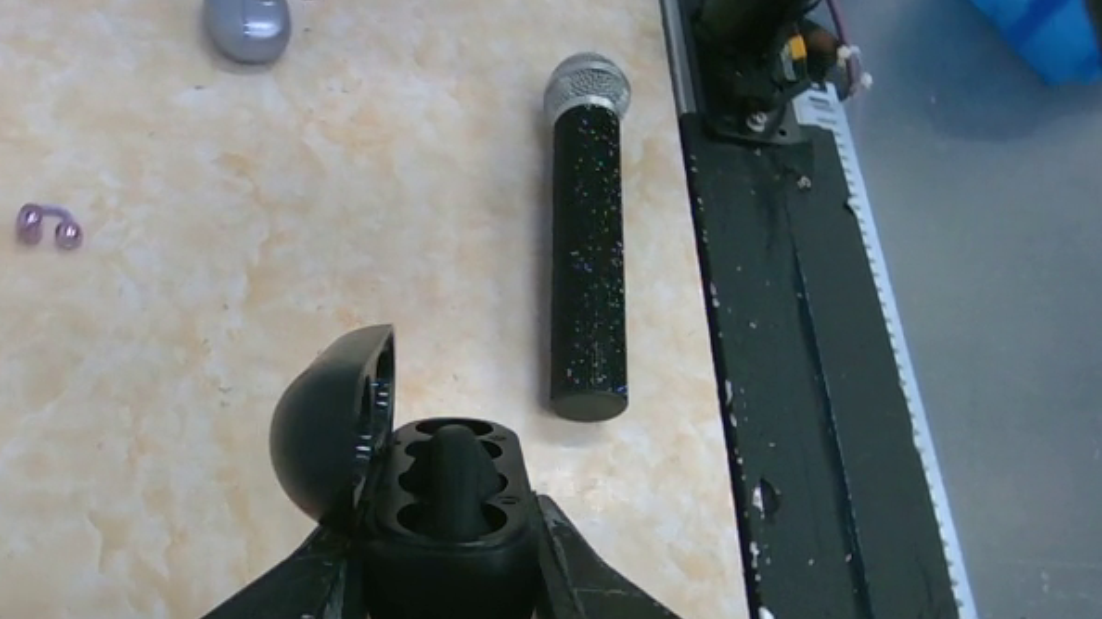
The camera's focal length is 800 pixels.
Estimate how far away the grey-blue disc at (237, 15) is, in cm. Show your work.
Real size: about 4.8 cm
Edge pixels: (203, 15), (288, 15)
Size in pixels = 288 - 203 = 85 px
Distance = focal length * real size / size in pixels = 800 * 4.8 / 85 = 45.2 cm
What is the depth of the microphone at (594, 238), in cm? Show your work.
Real size: about 3.7 cm
Edge pixels: (553, 238), (622, 238)
Size in pixels = 622 - 553 = 69 px
Distance = focal length * real size / size in pixels = 800 * 3.7 / 69 = 42.9 cm
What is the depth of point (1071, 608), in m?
0.436
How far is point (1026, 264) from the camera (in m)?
0.547
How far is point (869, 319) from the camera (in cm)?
49.1
